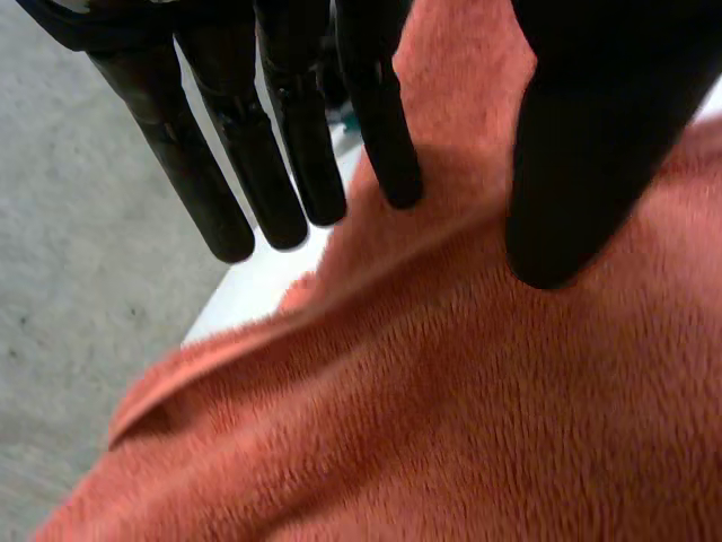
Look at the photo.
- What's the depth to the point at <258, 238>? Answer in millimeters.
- The camera is 676 mm from the point at <258, 238>.
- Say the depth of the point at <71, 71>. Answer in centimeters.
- 63.1 cm.
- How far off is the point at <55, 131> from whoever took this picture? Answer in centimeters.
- Its depth is about 59.4 cm.
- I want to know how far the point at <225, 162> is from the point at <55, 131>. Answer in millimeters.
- I'd say 243 mm.
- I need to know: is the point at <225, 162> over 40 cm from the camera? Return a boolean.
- True
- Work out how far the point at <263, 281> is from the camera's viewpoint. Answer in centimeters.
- The point at <263, 281> sits about 48.6 cm away.
